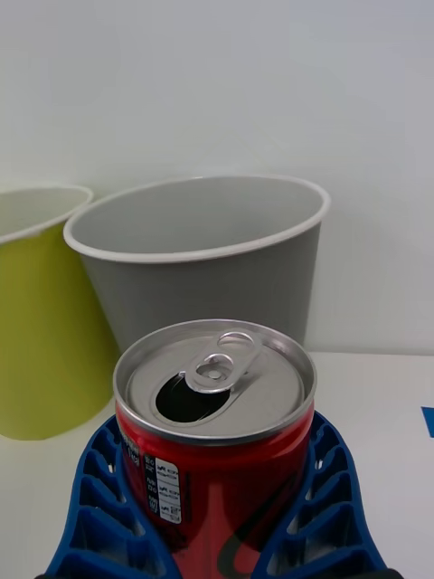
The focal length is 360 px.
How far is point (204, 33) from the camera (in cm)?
31.5
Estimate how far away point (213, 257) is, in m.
0.209
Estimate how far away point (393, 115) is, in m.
0.319
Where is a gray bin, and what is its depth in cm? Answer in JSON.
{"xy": [203, 259], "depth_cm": 20.8}
